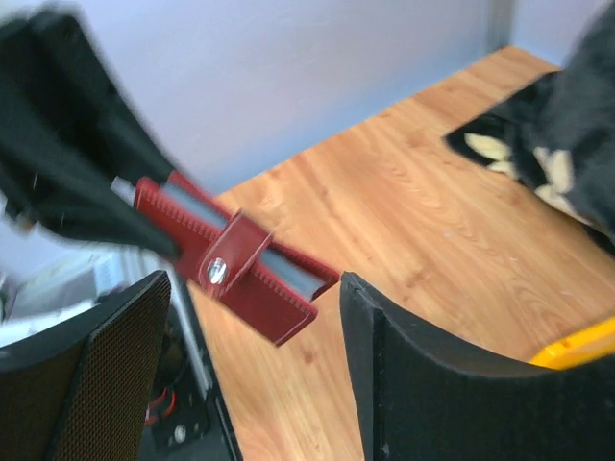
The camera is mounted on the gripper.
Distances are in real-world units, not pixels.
[request] Pixel column 96, row 201 and pixel column 174, row 403: distance? Roughly is fine.
[reply] About 394 mm
[request] If I'm looking through this camera, how far away is pixel column 98, row 162? Roughly is fine.
[reply] About 225 mm
[request] What's the distance to pixel column 133, row 125 from the camera position? Roughly is fine.
[reply] About 205 mm
[request] Estimate the camera's range to pixel column 363, row 246. Roughly is fine.
[reply] About 589 mm
[request] What's the range from the camera to pixel column 96, row 201? Roughly is fine.
[reply] About 189 mm
[request] does pixel column 596, row 324 sit further than 200 mm away from the lens
[reply] Yep
[request] How far does pixel column 133, row 125 sit from pixel column 166, row 433? Roughly is fine.
[reply] About 415 mm
[request] Find the real distance, not the image one, between pixel column 363, row 246 and pixel column 596, row 324. Roughly is fine.
[reply] About 271 mm
